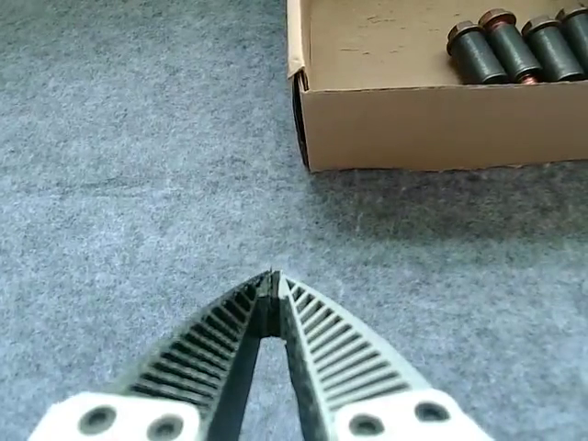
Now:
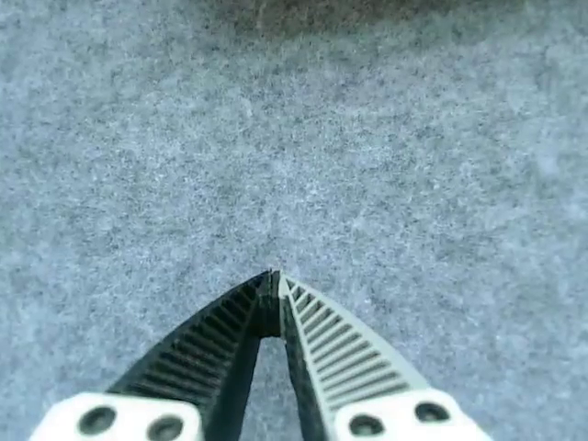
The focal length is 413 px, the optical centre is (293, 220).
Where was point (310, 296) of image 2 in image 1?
on the gripper
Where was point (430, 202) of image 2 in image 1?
[487, 394]
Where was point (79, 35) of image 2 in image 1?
[222, 213]
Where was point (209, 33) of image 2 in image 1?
[318, 227]
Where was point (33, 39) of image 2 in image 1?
[188, 210]
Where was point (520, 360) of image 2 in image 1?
out of view
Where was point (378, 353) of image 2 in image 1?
on the gripper
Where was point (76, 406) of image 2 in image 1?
on the gripper
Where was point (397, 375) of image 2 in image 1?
on the gripper
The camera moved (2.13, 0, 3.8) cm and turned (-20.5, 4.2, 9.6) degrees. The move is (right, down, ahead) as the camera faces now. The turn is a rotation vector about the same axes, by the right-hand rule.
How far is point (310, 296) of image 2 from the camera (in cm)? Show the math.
Match in image 1: it moves with the camera, so can't triangulate
Estimated depth ≈ 11.3 cm
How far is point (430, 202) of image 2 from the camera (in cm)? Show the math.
Match in image 1: (487, 394)
Lens distortion: small
Without the rotation = (487, 394) rotated by (20.5, -4.2, -9.6) degrees = (452, 207)
Parallax in x = 452 - 430 = 22 px
Pixels from centre = 452 - 293 = 159 px
Depth = (focal length * move right - pixels from centre * move ahead) / parallax = (413 * 2.13 - 159 * 3.8) / 22 = (879.69 - 604.2) / 22 = 275.49 / 22 = 12.5 cm
